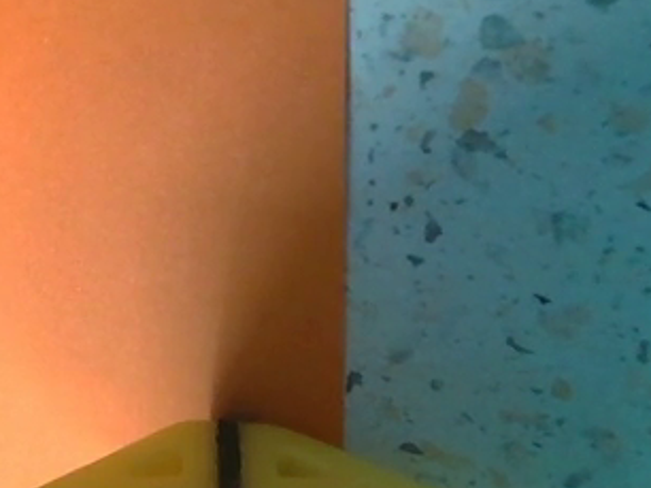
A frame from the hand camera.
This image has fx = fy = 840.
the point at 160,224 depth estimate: 8.4 cm
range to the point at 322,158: 7.7 cm
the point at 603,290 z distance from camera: 7.6 cm
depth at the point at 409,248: 7.9 cm
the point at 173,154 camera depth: 8.0 cm
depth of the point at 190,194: 8.1 cm
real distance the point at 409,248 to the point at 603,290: 1.7 cm
